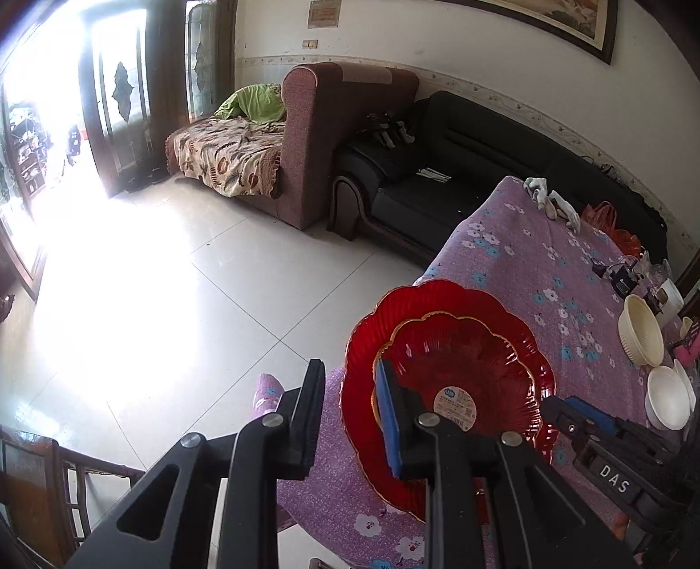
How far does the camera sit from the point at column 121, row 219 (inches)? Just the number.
60.0
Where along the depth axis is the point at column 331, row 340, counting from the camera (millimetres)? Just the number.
1104
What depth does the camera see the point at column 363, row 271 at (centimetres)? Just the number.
138.7
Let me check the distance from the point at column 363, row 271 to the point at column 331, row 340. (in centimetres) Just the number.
43.2
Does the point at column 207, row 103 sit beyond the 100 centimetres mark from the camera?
Yes
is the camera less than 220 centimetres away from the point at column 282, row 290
Yes
